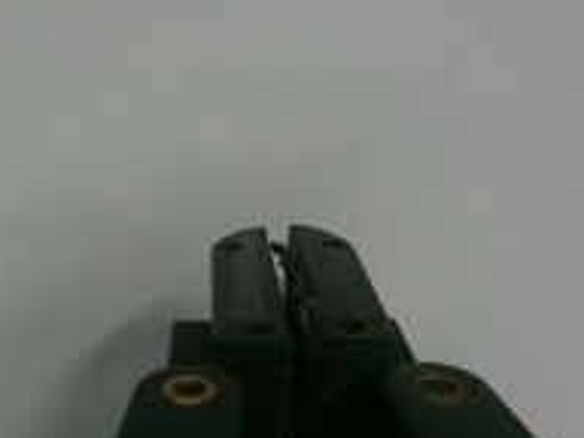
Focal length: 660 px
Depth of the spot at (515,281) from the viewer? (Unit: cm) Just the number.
14
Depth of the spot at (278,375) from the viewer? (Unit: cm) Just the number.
8
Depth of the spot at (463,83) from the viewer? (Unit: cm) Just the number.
17
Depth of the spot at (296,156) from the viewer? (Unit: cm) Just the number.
15
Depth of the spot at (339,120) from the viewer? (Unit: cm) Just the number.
16
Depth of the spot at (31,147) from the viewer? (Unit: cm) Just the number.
15
